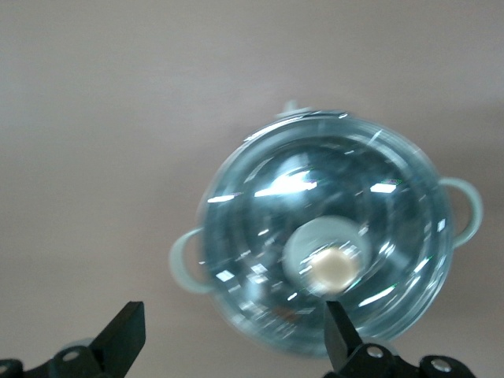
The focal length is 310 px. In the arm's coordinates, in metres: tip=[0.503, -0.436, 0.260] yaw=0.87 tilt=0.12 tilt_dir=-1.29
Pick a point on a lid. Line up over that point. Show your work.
Lid: pixel (327, 238)
Where the gripper would land: (259, 201)
Gap right in the image ≈ 0.067 m
Gap up in the image ≈ 0.001 m
Image right, in the arm's axes = (cos(yaw), sin(yaw)) = (cos(0.87), sin(0.87)) = (0.645, 0.764)
Image up, in the arm's axes = (-sin(yaw), cos(yaw)) = (-0.764, 0.645)
Move = gap right × image right + gap up × image up = 0.067 × (0.645, 0.764) + 0.001 × (-0.764, 0.645) = (0.042, 0.052) m
New position = tip + move = (0.503, -0.436) + (0.042, 0.052) = (0.545, -0.384) m
Distance to move = √(0.042² + 0.052²) = 0.067 m
Lined up already (within 0.02 m)? 0.067 ≥ 0.02, so no
